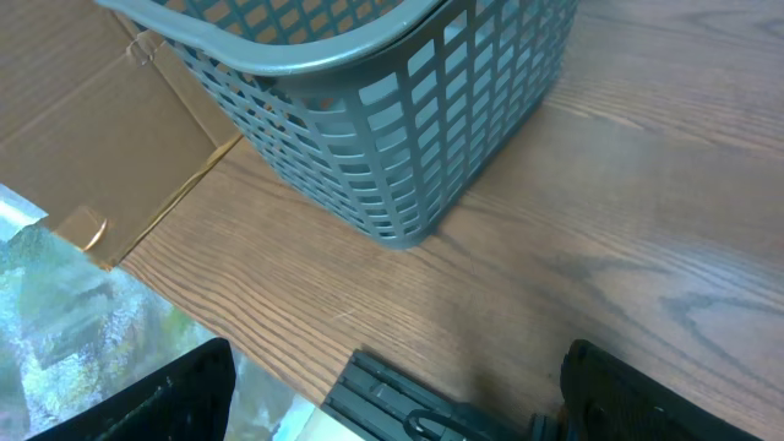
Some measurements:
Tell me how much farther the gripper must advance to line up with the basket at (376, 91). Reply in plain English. Close to 171 millimetres.
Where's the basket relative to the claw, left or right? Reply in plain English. Should be left.
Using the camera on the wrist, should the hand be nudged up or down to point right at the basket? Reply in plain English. Up, in the camera frame.
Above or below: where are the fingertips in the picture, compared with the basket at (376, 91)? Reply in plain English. The fingertips appear below the basket at (376, 91) in the picture.
